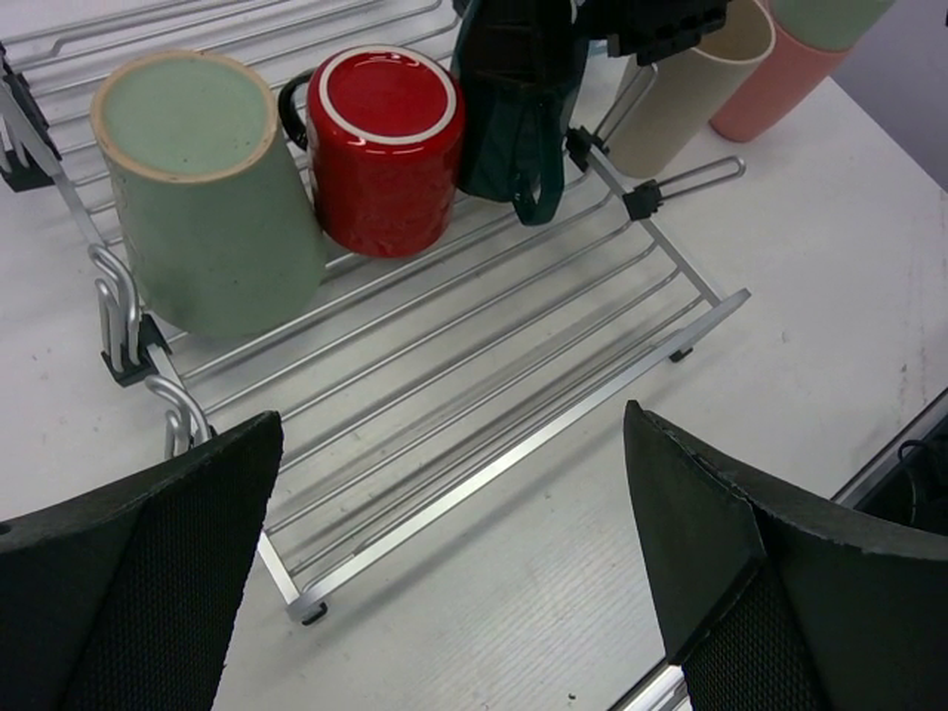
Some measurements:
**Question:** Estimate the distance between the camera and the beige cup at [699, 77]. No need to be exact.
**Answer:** 37 centimeters

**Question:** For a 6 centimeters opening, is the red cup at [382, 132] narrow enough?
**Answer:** no

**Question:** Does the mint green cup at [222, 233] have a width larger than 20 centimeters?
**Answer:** no

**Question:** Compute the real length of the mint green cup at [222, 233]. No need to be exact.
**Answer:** 14 centimeters

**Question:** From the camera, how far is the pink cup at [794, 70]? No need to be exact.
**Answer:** 44 centimeters

